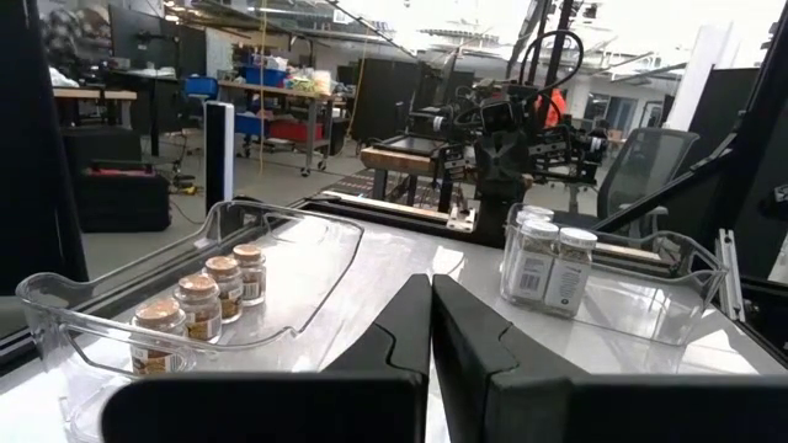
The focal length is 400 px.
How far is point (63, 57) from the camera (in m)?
3.00
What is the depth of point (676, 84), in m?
3.84
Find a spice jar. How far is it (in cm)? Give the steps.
Position in the image: (223, 270)
Endpoints: (218, 257), (238, 317)
Span in the image = √((238 - 218)² + (317 - 257)²) = 63 px
Real span ≈ 6.8 cm
Depth = focal length · real span / span in the image = 400 · 6.8 / 63 = 43.2 cm
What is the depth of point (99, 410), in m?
0.29
